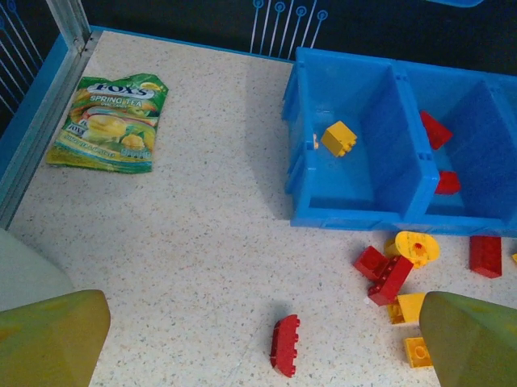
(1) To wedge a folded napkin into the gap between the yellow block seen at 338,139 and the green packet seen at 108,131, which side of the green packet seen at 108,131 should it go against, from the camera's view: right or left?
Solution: right
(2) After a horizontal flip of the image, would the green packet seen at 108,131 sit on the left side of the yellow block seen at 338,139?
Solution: no
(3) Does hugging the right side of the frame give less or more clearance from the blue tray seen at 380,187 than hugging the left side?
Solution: less
